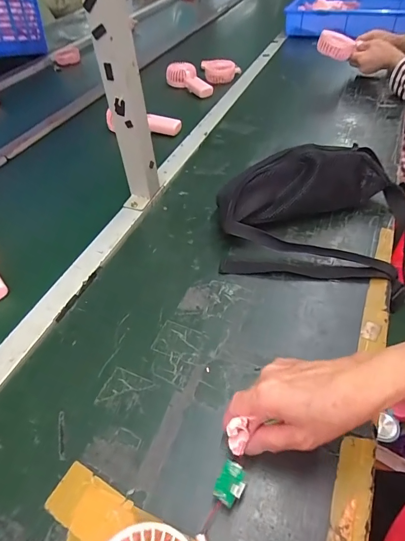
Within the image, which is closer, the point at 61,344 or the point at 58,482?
the point at 58,482

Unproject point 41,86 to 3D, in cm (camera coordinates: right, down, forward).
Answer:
(-50.9, -57.9, 111.8)

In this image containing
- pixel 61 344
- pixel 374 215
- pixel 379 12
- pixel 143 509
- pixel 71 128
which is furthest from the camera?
pixel 379 12

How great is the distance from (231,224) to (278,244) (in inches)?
2.89

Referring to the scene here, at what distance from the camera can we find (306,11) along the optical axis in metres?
1.145

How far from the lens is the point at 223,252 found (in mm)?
532

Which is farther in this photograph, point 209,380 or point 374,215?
point 374,215

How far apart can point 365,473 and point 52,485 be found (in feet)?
0.959

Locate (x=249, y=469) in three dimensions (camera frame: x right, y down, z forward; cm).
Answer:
(4.4, 18.7, 33.3)

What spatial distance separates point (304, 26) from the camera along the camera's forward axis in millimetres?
1177

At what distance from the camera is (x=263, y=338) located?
43.1cm

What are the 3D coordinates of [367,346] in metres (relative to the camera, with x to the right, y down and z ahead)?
(0.190, 0.087, 0.409)

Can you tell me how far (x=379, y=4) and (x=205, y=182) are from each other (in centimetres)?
105.0

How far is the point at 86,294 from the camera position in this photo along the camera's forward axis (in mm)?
495

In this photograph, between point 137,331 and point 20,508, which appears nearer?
point 20,508

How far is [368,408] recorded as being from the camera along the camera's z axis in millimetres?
267

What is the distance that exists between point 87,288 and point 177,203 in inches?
8.95

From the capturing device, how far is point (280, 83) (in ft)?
3.103

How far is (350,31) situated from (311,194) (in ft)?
2.949

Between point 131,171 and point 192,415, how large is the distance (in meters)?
0.402

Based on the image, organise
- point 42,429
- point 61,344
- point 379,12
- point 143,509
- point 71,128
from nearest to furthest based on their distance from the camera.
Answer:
point 143,509
point 42,429
point 61,344
point 71,128
point 379,12

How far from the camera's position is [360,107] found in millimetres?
844

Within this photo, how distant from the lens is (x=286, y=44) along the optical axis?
3.558 feet
